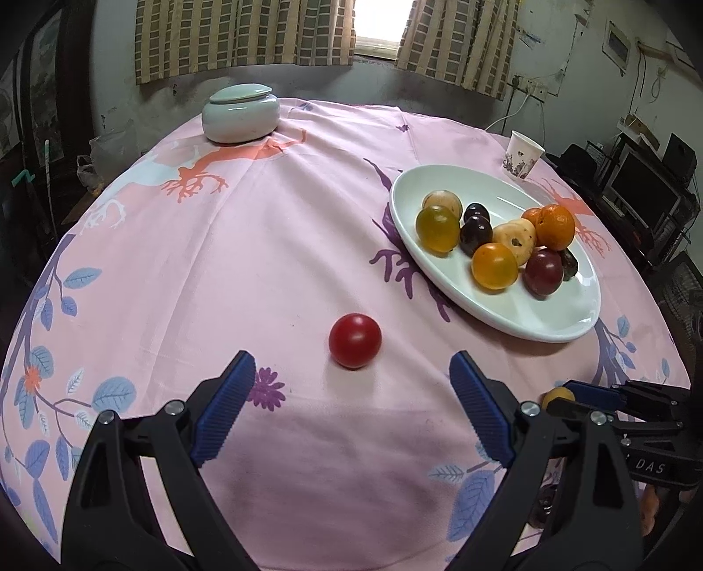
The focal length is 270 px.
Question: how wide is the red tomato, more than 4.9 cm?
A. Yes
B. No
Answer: B. No

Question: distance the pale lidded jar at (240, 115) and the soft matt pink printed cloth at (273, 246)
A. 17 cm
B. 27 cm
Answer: B. 27 cm

